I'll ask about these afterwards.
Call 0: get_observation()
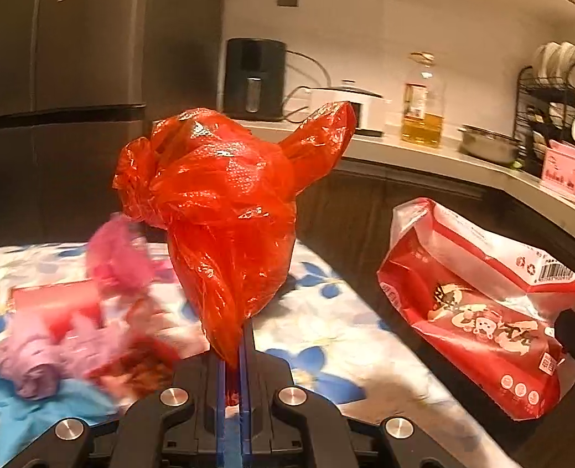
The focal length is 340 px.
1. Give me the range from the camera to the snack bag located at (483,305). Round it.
That's 18 cm.
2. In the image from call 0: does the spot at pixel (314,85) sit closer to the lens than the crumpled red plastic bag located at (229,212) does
No
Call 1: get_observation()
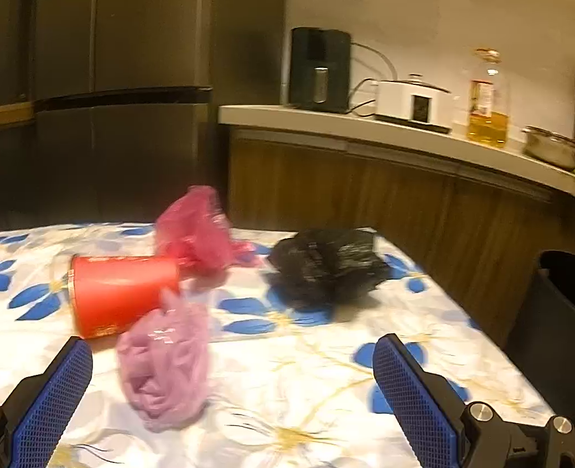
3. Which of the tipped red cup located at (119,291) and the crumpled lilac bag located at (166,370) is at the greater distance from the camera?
The tipped red cup is more distant.
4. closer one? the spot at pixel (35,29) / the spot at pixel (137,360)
The spot at pixel (137,360) is closer.
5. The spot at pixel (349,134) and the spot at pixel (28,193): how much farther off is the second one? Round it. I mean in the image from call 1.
24 cm behind.
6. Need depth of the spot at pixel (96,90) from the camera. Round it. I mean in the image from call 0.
About 73 cm.
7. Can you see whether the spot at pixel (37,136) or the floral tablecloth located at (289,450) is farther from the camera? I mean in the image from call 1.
That would be the spot at pixel (37,136).
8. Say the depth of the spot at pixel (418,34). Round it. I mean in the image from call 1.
113 cm, roughly.
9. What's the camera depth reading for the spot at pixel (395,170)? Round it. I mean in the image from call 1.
83 cm from the camera.
